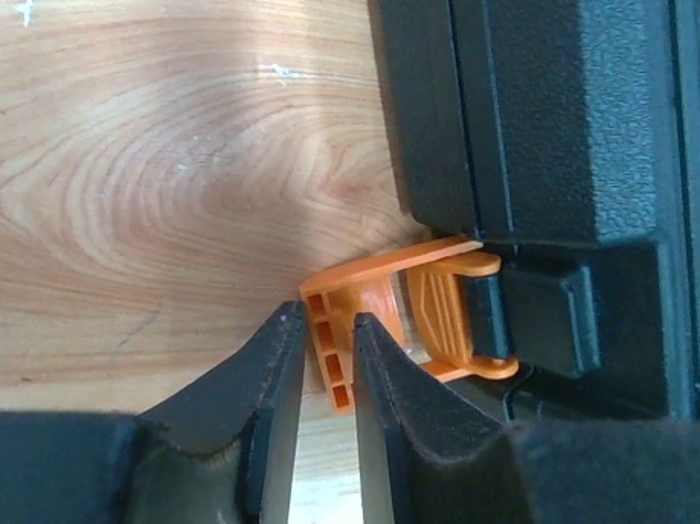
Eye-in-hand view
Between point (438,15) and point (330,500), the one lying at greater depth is point (330,500).
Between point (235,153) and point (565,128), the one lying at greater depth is point (235,153).
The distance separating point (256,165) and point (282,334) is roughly 43mm.
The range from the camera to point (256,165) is 140mm.
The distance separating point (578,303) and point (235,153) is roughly 83mm.
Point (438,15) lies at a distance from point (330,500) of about 129mm.
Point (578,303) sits 130mm from the camera.
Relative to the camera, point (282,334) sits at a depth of 122mm.
